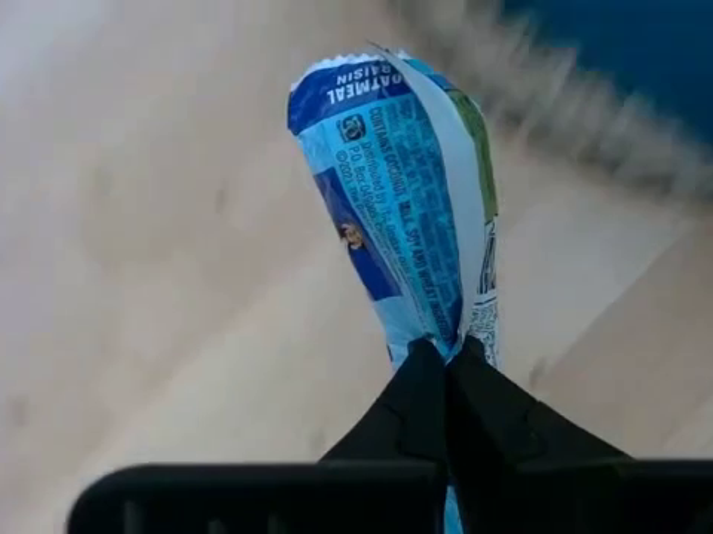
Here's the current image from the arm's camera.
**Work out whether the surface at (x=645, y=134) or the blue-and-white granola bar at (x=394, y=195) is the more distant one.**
surface at (x=645, y=134)

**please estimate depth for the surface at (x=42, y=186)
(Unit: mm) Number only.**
209

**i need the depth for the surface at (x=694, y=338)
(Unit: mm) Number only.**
167

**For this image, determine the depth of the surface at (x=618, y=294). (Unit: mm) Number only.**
173

